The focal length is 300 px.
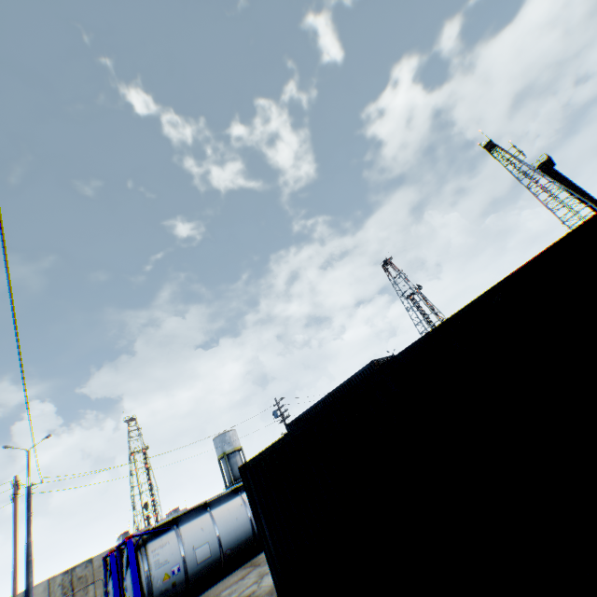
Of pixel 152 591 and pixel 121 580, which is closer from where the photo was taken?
pixel 152 591

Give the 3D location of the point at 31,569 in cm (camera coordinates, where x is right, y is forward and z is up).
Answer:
(-1312, 1466, -1331)

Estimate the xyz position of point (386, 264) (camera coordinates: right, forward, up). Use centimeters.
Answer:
(2298, 7781, 888)

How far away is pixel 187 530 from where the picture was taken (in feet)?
41.8

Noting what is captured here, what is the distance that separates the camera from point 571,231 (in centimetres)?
299

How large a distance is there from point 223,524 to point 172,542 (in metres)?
2.18

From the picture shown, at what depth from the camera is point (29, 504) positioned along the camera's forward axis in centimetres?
1597

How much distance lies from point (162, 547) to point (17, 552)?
13.7 m

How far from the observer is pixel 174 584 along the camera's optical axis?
11.6 metres

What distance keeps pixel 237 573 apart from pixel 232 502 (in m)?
2.68

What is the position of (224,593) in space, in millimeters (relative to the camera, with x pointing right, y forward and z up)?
(-2525, 10164, -10053)

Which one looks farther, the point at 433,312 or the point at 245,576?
the point at 433,312

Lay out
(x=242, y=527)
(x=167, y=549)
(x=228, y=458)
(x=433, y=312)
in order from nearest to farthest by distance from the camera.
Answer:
1. (x=167, y=549)
2. (x=242, y=527)
3. (x=228, y=458)
4. (x=433, y=312)

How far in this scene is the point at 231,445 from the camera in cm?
4934

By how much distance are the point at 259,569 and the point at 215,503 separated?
13.6ft

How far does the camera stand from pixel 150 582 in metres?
11.2

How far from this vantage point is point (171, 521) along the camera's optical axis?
13039mm

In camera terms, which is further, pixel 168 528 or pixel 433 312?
pixel 433 312

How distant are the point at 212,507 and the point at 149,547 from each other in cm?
277

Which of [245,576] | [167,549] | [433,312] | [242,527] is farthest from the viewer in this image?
[433,312]

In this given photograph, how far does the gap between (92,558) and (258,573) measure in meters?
20.5

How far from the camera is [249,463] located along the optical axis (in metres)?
7.75

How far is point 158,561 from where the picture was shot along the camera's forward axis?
1163 cm
